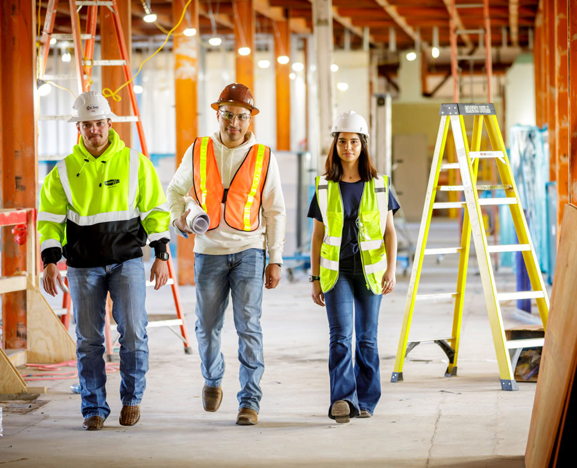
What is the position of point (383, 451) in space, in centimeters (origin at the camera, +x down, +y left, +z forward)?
(111, -48, 694)

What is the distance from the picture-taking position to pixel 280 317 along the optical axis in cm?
1540

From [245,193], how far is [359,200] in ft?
2.19

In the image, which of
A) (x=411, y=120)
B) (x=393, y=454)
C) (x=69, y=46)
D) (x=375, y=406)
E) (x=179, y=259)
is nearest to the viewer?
(x=393, y=454)

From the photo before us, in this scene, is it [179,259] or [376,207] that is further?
[179,259]

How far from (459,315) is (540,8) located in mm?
18769

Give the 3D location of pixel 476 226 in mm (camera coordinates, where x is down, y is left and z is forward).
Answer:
(-51, -1298, 9443)

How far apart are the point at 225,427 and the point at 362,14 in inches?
901

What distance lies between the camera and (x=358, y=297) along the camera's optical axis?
7.84m

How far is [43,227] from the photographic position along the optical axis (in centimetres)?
767

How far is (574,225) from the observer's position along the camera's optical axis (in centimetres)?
599

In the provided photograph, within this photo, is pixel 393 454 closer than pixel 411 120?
Yes

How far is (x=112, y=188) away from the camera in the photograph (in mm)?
7709

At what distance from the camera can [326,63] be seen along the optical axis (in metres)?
18.4

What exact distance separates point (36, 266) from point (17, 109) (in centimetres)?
136

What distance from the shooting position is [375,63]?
124ft

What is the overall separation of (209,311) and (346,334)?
2.80ft

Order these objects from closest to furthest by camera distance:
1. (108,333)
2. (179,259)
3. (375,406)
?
(375,406)
(108,333)
(179,259)

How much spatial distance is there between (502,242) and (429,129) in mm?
24316

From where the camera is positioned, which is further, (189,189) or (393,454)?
(189,189)

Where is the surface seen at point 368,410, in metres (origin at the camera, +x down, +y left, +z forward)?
(1.05, -0.47, 8.09)

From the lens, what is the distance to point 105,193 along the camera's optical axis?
768 centimetres

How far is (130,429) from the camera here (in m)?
7.82
